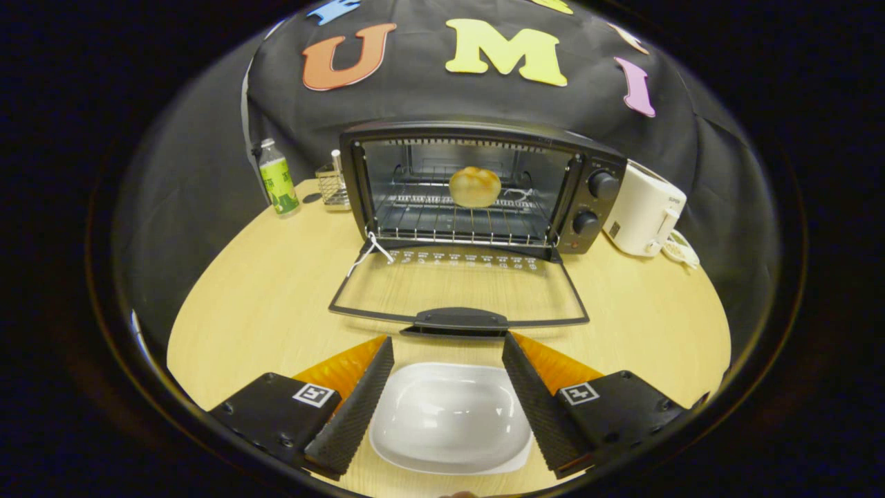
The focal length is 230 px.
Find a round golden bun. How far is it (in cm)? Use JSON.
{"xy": [474, 186], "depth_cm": 26.8}
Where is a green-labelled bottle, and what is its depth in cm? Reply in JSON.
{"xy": [276, 178], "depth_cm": 32.2}
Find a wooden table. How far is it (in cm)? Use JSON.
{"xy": [262, 305], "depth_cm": 22.5}
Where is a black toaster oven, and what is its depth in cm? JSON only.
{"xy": [587, 200], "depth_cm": 22.7}
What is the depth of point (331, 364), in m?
0.097
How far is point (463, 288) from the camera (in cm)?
26.7
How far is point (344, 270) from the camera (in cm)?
28.5
